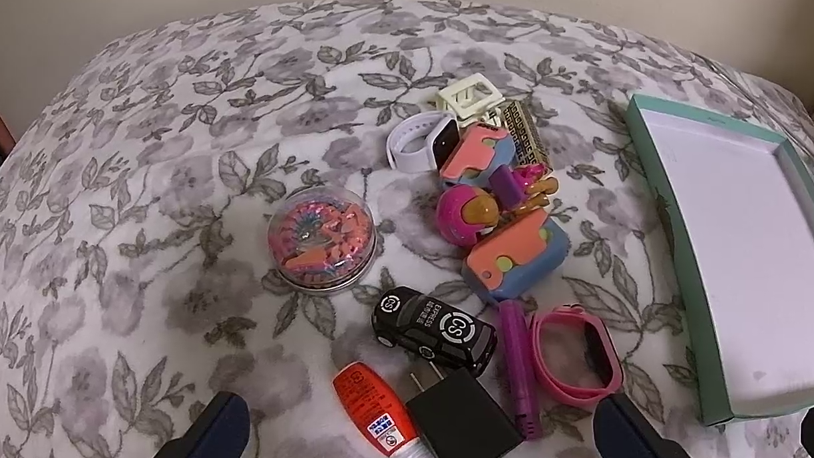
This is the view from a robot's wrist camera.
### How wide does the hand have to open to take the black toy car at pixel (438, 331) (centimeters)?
About 3 centimeters

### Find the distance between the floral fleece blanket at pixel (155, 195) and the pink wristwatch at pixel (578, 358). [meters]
About 0.36 meters

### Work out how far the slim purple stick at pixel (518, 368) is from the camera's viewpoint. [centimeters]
About 22 centimeters

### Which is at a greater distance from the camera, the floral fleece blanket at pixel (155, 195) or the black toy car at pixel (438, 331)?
The floral fleece blanket

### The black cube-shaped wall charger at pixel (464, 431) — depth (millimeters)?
About 190 millimeters

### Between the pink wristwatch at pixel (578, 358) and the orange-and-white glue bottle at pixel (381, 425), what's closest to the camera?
The orange-and-white glue bottle

